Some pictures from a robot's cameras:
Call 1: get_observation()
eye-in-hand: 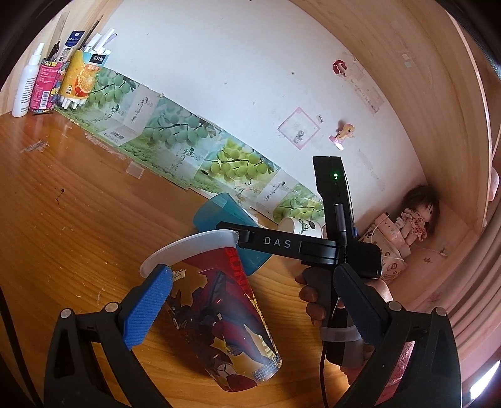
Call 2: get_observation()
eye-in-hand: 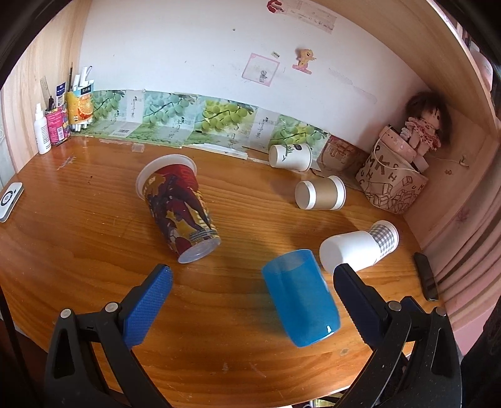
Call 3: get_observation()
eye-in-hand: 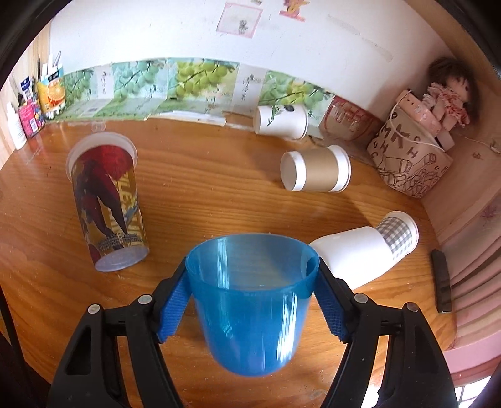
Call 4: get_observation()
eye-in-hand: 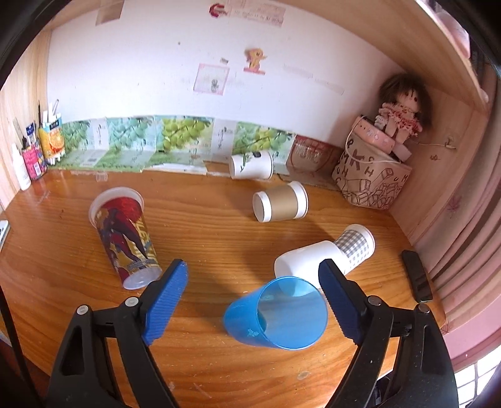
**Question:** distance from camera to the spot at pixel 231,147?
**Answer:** 488 mm

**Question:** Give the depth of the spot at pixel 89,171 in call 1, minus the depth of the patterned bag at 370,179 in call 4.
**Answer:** -232 mm

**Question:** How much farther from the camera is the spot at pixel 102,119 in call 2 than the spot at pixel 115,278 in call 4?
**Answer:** 199 mm

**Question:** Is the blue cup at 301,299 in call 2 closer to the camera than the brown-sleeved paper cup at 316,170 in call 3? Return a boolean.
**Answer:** True

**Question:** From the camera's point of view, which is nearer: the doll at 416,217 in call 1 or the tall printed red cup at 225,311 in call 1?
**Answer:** The tall printed red cup

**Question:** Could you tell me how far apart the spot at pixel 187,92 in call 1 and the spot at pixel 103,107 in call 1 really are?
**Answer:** 210 mm

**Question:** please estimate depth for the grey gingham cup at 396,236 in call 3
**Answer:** 188 mm

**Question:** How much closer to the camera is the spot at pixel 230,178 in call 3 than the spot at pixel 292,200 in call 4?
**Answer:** 71 mm

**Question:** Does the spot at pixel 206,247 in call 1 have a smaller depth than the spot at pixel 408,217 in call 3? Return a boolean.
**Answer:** True

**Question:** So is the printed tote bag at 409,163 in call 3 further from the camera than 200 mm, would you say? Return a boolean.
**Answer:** True

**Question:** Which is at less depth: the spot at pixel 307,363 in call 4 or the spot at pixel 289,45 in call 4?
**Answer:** The spot at pixel 307,363 in call 4

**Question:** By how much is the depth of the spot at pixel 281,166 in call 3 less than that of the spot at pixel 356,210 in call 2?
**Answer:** 159 mm

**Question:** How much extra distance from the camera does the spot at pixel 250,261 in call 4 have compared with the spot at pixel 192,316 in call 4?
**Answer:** 81 mm

